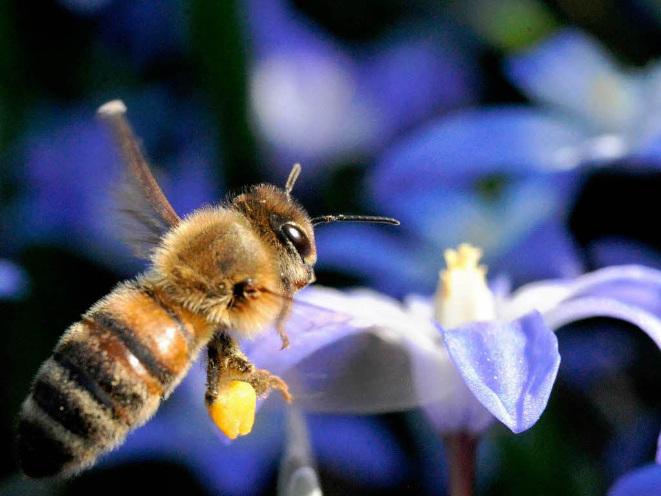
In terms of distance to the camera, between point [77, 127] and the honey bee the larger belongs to point [77, 127].
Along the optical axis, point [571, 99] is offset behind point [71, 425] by 3 cm.
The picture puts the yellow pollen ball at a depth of 7 cm.
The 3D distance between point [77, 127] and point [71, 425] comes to 4 cm.
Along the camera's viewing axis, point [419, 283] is 9 cm out.
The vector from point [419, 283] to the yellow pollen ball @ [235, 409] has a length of 3 cm.
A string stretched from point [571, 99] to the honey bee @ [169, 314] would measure 3 cm.
